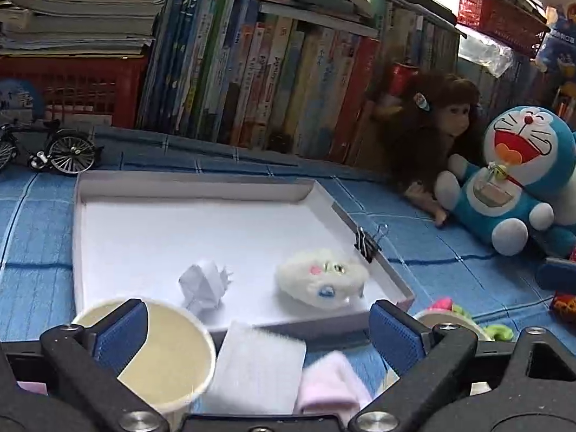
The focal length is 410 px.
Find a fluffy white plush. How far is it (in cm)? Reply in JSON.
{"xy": [321, 280], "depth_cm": 34.4}
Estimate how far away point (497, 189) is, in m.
0.535
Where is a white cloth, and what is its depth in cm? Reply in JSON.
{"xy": [259, 367], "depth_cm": 24.4}
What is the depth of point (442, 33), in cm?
68.1
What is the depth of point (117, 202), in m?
0.429
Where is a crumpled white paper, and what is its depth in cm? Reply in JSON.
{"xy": [204, 283], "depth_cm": 31.6}
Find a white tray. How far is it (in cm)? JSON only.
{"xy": [210, 195], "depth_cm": 48.1}
